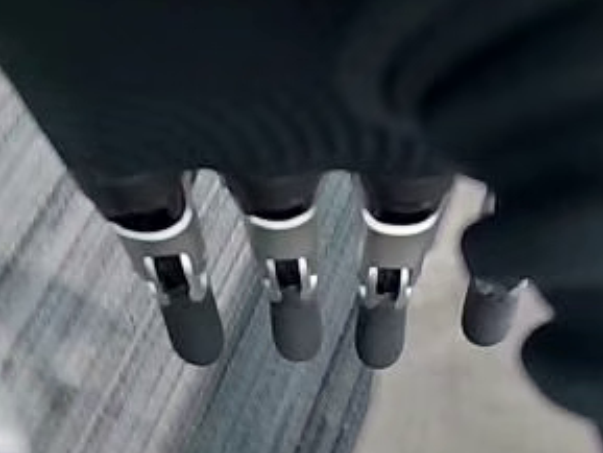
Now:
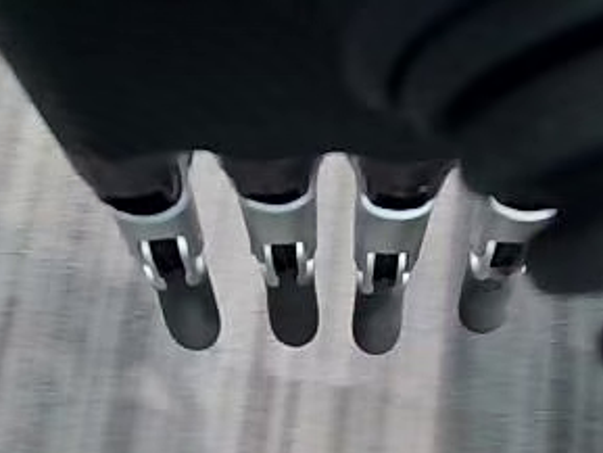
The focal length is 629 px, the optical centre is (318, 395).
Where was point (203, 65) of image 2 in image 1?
on the gripper
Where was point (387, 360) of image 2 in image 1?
[129, 371]
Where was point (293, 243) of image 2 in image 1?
on the gripper
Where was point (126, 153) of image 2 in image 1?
on the gripper
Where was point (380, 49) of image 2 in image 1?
on the gripper
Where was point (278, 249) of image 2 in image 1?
on the gripper
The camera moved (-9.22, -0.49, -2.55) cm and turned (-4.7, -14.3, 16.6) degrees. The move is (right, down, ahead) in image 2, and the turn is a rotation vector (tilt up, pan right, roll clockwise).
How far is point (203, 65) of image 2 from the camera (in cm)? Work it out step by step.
Match in image 1: it moves with the camera, so can't triangulate
Estimated depth ≈ 6.8 cm
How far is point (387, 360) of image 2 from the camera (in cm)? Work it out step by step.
Match in image 1: (129, 371)
Lens distortion: small
Without the rotation = (129, 371) rotated by (4.7, 14.3, -16.6) degrees = (283, 353)
Parallax in x = 283 - 387 = -104 px
Pixels from centre = 283 - 318 = -35 px
Depth = (focal length × move right - pixels from centre × move ahead) / parallax = (629 × (-9.22) - (-35) × (-2.55)) / (-104) = (-5799.38 - 89.25) / (-104) = -5888.63 / (-104) = 56.6 cm
